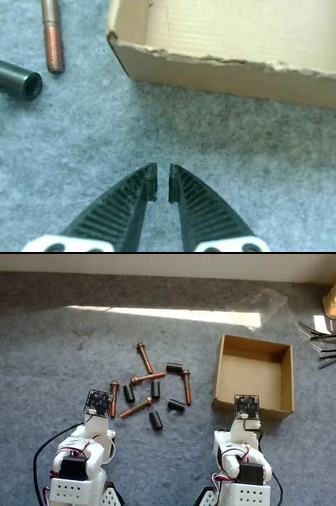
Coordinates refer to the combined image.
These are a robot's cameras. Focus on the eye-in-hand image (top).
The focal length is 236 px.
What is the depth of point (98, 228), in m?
0.081
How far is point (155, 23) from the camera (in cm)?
15.2
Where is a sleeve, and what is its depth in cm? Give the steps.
Pixel: (18, 79)
Opposite edges: (12, 97), (23, 68)
Apparent size = sqrt((23 - 12)^2 + (97 - 68)^2) = 31 px
Actual size ≈ 1.8 cm
Depth = focal length * actual size / apparent size = 236 * 1.8 / 31 = 13.7 cm
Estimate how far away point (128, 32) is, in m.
0.114
